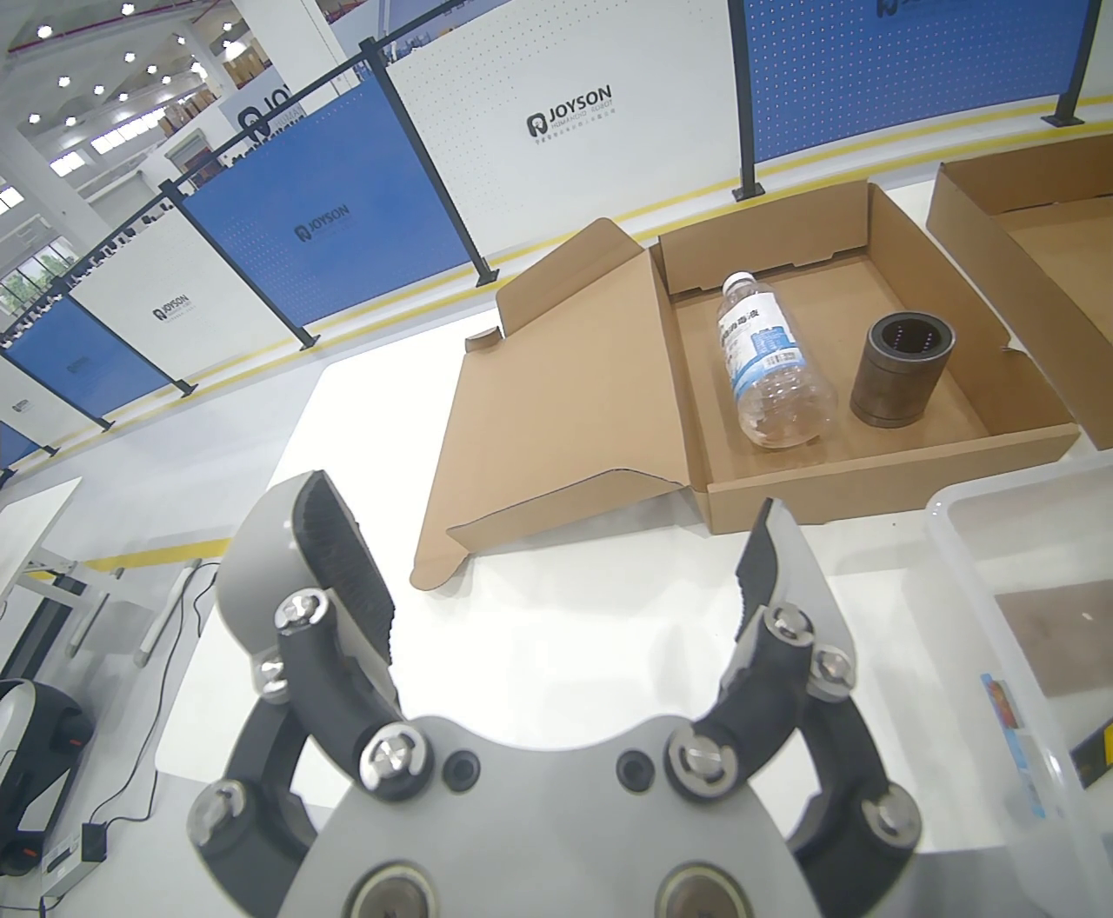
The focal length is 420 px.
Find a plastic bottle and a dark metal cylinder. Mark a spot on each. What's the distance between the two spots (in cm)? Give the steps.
Plastic bottle: at (765, 367), depth ≈ 30.1 cm
Dark metal cylinder: at (899, 370), depth ≈ 26.5 cm
Offset across the image ≈ 7.4 cm
Depth offset = 30.1 - 26.5 = 3.6 cm
Total distance = √(offset across the image² + depth offset²) = √(7.4² + 3.6²) = 8.2 cm
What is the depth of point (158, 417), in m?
3.477
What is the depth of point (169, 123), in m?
2.929
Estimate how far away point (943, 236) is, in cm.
37.4
